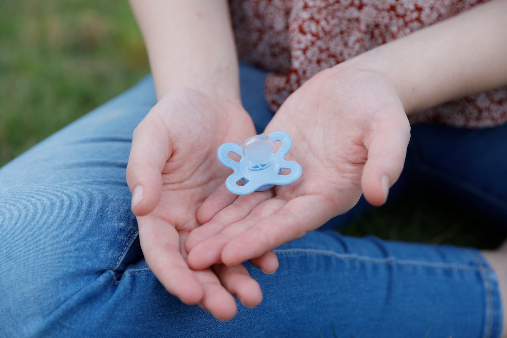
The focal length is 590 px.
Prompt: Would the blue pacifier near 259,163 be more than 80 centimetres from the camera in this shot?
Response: no

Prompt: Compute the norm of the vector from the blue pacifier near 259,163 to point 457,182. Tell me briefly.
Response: That's roughly 20.3 centimetres.

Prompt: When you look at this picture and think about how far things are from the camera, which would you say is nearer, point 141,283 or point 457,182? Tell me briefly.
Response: That would be point 141,283.

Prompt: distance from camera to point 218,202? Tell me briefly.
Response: Depth: 36.4 centimetres.

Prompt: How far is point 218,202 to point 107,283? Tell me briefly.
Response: The distance is about 8.1 centimetres.

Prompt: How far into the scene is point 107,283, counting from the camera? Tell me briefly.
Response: About 33.6 centimetres from the camera.

